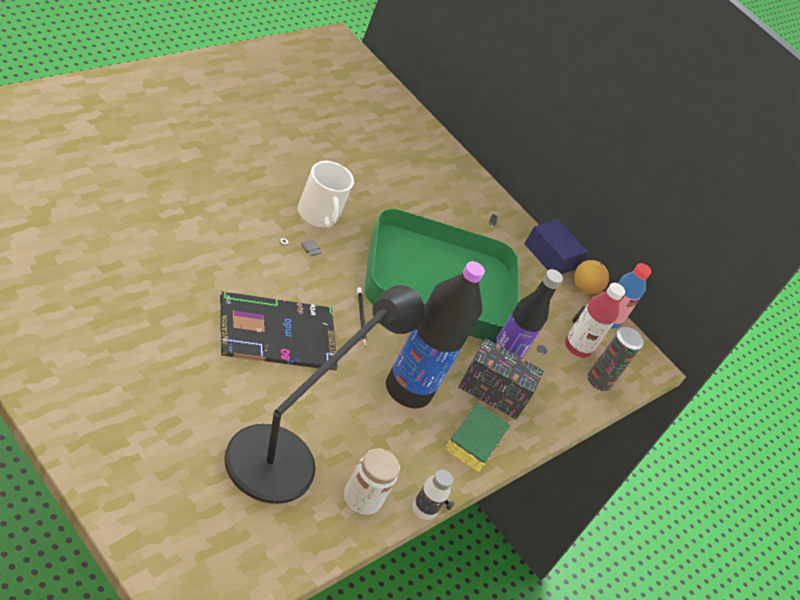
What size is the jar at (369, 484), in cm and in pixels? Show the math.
Physical size: about 10.8 cm
Edge pixels: (355, 510), (388, 452)
Size in pixels = sqrt((388 - 355)^2 + (510 - 452)^2) = 67 px
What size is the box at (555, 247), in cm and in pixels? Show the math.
Physical size: about 11.7 cm
Edge pixels: (536, 226), (574, 268)
Size in pixels = sqrt((574 - 536)^2 + (268 - 226)^2) = 57 px
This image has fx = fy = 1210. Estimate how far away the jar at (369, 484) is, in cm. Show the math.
Depth = focal length * physical size / size in pixels = 1210 * 10.8 / 67 = 195.0 cm
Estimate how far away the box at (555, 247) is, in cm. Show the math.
Depth = focal length * physical size / size in pixels = 1210 * 11.7 / 57 = 248.4 cm
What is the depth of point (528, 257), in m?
2.470
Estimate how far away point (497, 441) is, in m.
2.056
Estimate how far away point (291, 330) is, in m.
2.098
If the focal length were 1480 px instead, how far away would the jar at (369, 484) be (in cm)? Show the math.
Depth = focal length * physical size / size in pixels = 1480 * 10.8 / 67 = 238.6 cm
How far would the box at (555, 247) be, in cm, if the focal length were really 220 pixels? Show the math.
Depth = focal length * physical size / size in pixels = 220 * 11.7 / 57 = 45.2 cm
